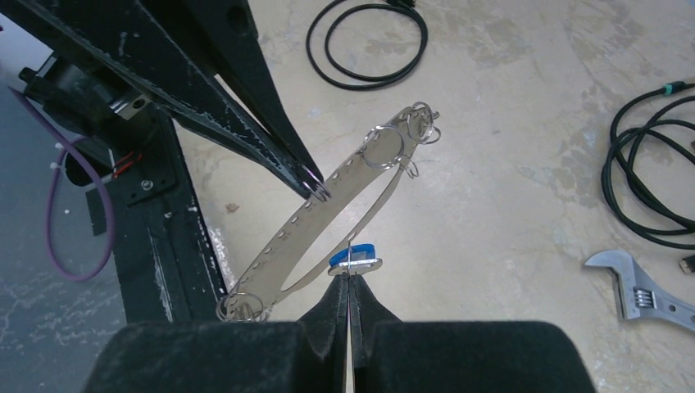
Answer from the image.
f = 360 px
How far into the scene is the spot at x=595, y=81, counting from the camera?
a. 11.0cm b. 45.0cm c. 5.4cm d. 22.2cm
b
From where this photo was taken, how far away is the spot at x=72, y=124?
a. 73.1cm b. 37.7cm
b
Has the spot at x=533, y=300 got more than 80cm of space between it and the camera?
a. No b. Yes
a
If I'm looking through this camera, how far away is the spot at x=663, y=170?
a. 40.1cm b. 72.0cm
a
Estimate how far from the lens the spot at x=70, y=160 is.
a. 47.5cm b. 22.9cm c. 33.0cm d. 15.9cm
a
